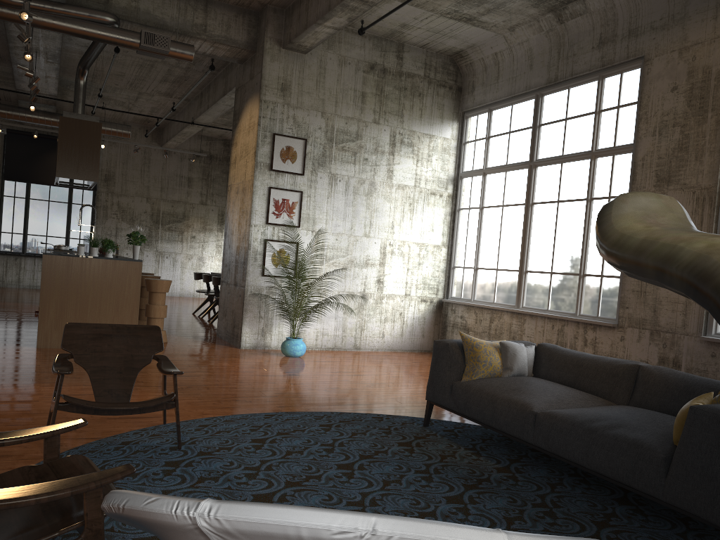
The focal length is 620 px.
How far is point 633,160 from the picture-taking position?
308 inches

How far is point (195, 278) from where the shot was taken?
14.3m

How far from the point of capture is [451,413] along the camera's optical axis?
637 cm

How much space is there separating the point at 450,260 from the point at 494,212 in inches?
53.9

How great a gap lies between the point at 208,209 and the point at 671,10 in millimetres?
15568

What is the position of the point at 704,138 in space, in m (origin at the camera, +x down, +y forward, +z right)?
(-1.70, 6.99, 3.87)

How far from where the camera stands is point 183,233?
20.1m

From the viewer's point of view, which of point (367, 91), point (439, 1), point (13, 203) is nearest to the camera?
point (439, 1)

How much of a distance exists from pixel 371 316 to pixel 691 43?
6.00 metres

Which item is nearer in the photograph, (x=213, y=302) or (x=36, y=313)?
(x=36, y=313)

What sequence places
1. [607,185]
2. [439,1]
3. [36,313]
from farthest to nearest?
[36,313], [439,1], [607,185]

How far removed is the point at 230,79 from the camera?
485 inches

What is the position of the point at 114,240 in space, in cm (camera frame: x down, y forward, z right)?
(-153, 1913, -754)

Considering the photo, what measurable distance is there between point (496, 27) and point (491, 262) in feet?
12.0

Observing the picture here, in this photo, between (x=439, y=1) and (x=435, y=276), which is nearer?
(x=439, y=1)

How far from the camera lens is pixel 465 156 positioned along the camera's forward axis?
36.4 feet

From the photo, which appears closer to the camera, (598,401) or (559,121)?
(598,401)

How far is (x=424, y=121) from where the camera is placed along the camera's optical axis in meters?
10.9

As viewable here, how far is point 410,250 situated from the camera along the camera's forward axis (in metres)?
10.9

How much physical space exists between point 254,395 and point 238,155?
5.27 meters

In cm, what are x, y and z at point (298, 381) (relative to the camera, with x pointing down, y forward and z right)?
(109, 741, -73)

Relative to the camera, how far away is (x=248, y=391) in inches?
261

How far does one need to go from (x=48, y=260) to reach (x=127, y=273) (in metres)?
1.00
